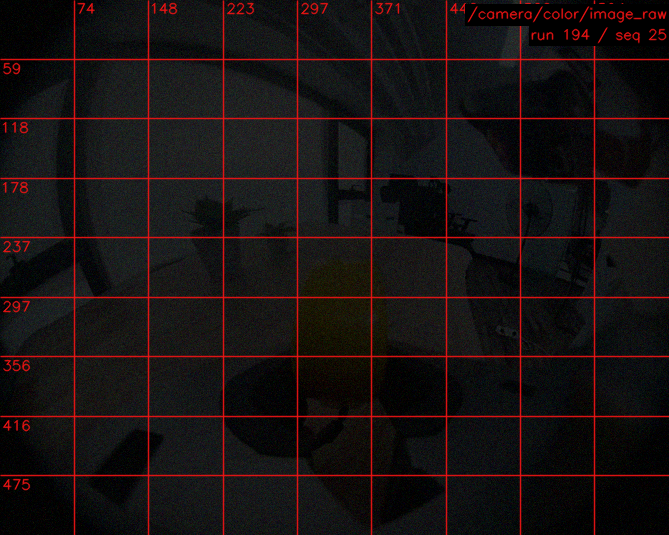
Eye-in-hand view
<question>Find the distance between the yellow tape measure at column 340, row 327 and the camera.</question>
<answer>6.6 centimeters</answer>
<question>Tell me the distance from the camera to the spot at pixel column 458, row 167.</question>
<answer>189.4 centimeters</answer>
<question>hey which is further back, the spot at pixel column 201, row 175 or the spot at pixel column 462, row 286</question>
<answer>The spot at pixel column 201, row 175</answer>
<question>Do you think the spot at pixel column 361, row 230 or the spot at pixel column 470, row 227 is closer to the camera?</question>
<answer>The spot at pixel column 361, row 230</answer>
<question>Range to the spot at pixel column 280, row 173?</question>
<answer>97.6 centimeters</answer>
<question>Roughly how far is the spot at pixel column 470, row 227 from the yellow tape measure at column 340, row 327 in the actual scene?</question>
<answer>308.7 centimeters</answer>
